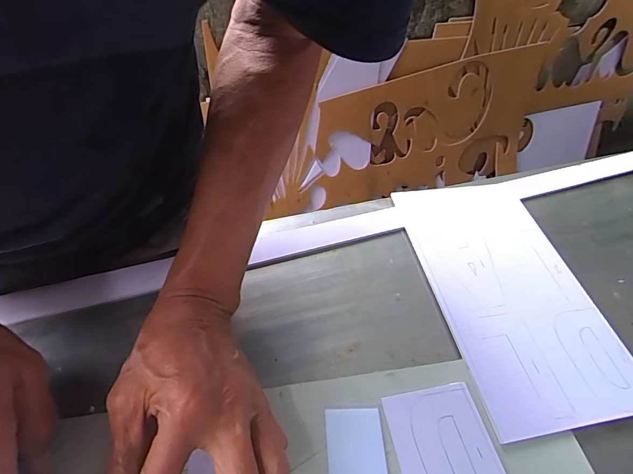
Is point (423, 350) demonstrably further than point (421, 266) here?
No

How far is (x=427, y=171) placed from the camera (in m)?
1.312

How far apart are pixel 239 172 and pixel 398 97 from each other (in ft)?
3.120

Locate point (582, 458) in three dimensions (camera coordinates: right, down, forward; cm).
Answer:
(18.6, 15.5, 28.4)

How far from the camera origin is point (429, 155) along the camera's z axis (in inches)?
50.88

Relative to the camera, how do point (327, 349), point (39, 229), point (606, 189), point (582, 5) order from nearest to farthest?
point (39, 229) < point (327, 349) < point (606, 189) < point (582, 5)

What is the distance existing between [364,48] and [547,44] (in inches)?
46.24

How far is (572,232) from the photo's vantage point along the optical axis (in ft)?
1.422

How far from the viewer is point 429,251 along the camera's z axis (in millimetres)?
380

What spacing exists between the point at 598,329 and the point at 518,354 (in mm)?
86

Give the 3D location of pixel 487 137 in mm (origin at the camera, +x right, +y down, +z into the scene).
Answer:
(575, -336, 1355)

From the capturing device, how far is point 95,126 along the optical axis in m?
0.213

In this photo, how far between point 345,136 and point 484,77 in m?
0.431

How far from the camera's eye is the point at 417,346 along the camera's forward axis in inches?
12.79

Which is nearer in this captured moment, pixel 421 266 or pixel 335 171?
pixel 421 266

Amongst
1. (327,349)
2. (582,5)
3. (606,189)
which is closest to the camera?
(327,349)

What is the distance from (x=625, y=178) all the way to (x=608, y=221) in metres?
0.104

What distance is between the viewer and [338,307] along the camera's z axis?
1.119ft

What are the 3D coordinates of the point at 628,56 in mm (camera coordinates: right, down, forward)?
(987, -572, 1289)

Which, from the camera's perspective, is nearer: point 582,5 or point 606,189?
point 606,189

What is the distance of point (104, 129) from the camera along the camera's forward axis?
21.7 centimetres

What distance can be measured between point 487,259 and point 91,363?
347mm

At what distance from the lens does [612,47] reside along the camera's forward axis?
4.138 feet
